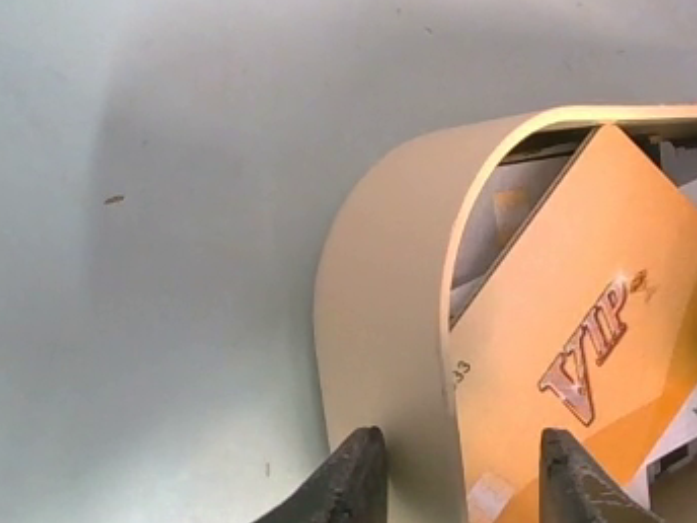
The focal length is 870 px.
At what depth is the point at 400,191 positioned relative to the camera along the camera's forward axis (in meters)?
0.154

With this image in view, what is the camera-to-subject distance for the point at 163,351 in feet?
0.507

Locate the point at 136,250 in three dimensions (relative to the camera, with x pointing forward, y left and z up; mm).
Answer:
(153, 35, 1)

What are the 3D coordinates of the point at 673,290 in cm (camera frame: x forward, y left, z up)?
(17.3, -6.7, -0.6)

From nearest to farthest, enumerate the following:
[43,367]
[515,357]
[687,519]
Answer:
[43,367], [515,357], [687,519]

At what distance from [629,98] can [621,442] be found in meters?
0.105

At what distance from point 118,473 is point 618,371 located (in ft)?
0.315

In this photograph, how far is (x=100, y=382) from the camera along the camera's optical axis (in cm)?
14.8

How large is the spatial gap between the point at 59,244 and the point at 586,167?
0.094m

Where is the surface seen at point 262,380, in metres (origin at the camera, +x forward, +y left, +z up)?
(0.166, 0.016, -0.022)

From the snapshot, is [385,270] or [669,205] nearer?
[385,270]

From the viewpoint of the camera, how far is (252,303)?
16.5 cm

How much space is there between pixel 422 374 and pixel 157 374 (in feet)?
0.156

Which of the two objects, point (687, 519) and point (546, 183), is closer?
point (546, 183)

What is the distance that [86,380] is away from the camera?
14.7 cm

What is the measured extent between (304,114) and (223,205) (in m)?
0.025

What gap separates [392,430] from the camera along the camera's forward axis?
14.5cm

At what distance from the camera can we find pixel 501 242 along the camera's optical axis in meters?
0.168

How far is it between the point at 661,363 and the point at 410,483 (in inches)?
2.55

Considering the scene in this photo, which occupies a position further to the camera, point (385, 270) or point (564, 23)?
point (564, 23)

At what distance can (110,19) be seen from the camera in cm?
15.1

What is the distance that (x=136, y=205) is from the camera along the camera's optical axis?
0.501 ft

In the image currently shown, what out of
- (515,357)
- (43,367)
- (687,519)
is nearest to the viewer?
(43,367)
